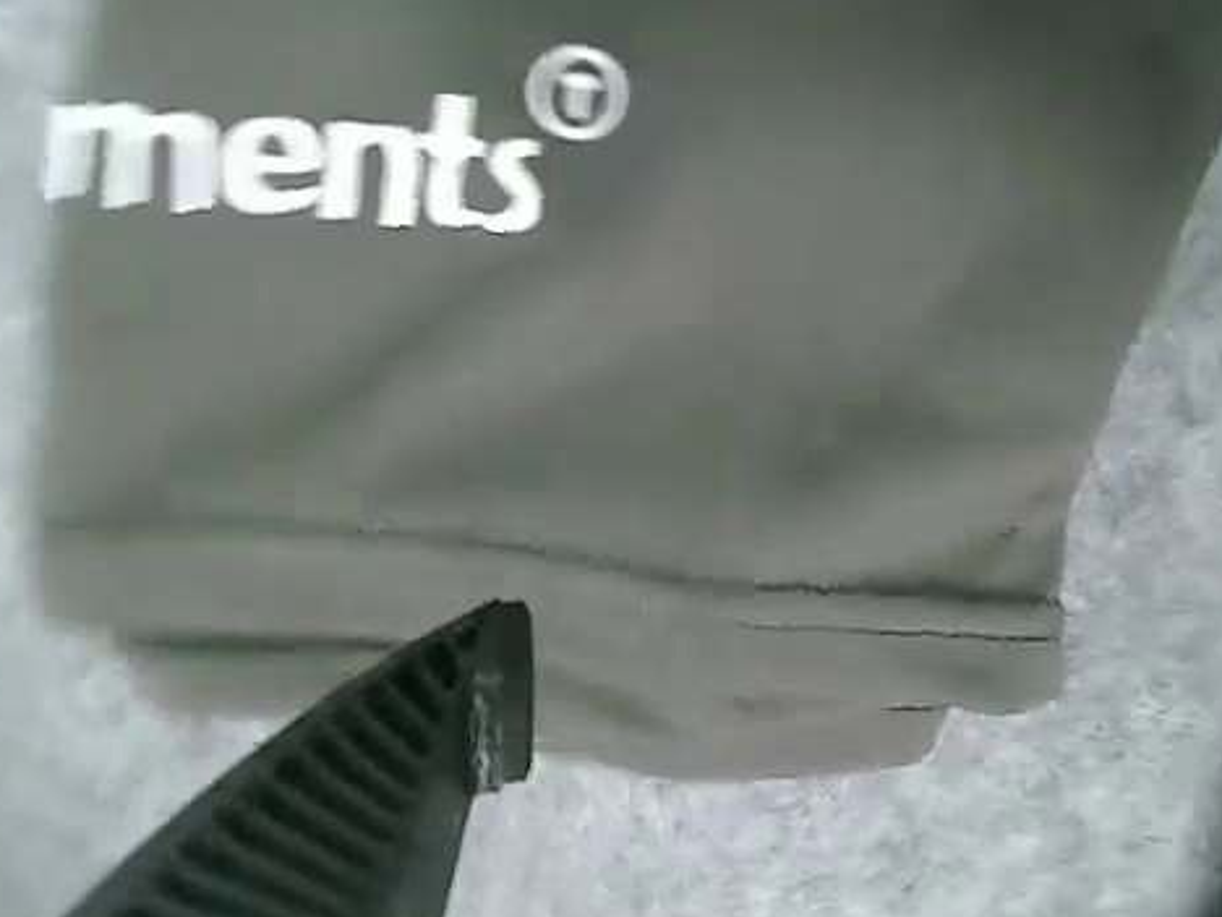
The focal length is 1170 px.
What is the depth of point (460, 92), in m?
0.18
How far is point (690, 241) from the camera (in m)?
0.18
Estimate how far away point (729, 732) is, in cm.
21.7
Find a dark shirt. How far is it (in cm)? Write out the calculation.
Position in the image: (617, 317)
Edge pixels: (48, 300), (1152, 300)
Size in the image = 1152 - 48 = 1104 px
Physical size ~ 17.8 cm
Depth = focal length * physical size / size in the image = 1170 * 17.8 / 1104 = 18.9 cm
